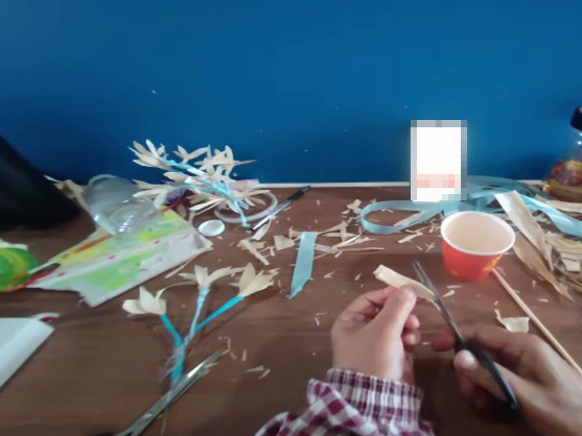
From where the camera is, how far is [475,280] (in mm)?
354

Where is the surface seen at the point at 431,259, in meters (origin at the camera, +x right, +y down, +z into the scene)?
(0.170, 0.070, 0.389)

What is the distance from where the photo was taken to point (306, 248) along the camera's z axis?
443mm

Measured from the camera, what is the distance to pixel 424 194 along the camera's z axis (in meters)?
0.44

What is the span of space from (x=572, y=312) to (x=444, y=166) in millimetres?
265

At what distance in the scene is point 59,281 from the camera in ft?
1.57

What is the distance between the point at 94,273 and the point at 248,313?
0.20 meters

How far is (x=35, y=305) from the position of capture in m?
0.47

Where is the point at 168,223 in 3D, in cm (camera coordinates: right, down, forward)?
(-16.1, 0.5, 52.8)

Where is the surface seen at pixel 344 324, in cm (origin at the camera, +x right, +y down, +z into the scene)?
(4.7, 11.5, 29.2)

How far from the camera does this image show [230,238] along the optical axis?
1.634ft

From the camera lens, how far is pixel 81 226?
57.3cm

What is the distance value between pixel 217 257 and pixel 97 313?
127 mm

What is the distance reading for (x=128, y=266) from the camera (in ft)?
1.56

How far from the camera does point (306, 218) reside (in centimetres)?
49.6

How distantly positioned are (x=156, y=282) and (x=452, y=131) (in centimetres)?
44.5
